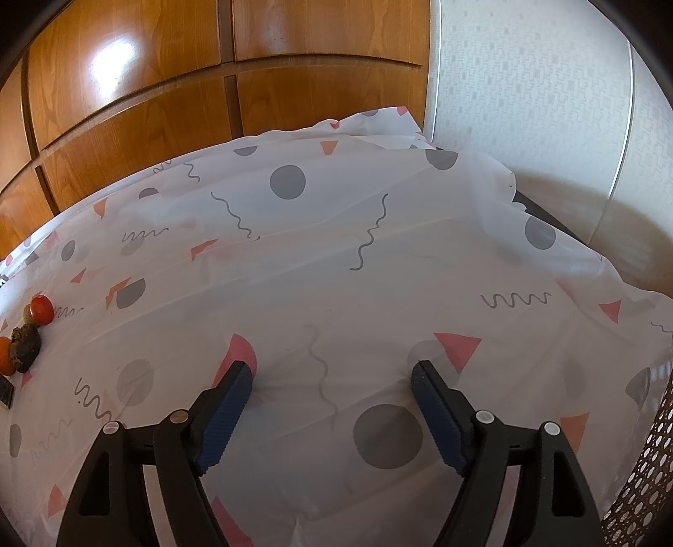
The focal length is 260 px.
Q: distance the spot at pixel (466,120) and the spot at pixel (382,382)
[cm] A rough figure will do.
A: The distance is about 51 cm.
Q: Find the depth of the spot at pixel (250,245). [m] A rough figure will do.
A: Close to 0.19 m.
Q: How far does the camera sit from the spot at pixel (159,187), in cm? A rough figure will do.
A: Maybe 24 cm.
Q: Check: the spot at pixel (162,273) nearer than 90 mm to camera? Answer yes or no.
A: no
